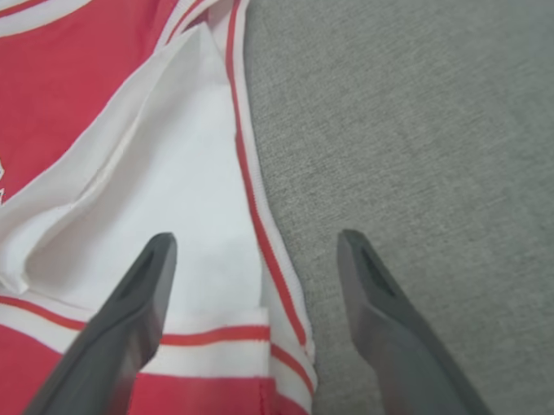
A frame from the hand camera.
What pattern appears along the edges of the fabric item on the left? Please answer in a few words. Red and white stripes
From where this photo was taken, how far away is the point @ (156,192)? Reply in plain English. Roughly 144 mm from the viewpoint.
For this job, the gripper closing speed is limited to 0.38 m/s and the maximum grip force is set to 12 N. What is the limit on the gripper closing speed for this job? The gripper closing speed is limited to 0.38 m/s.
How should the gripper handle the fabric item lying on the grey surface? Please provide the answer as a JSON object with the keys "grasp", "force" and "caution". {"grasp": "pinch a raised fold or edge of the fabric between the fingers", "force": "gentle but firm enough to prevent slipping", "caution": "lift slowly to avoid snagging or stretching the cloth"}
Depth check: is the spot at (189,111) in front of the spot at (252,295) from the camera's point of view? no
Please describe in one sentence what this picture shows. The picture shows a red and white striped garment, partly folded, lying on a grey textured surface, with two dark gripper fingers in the foreground.
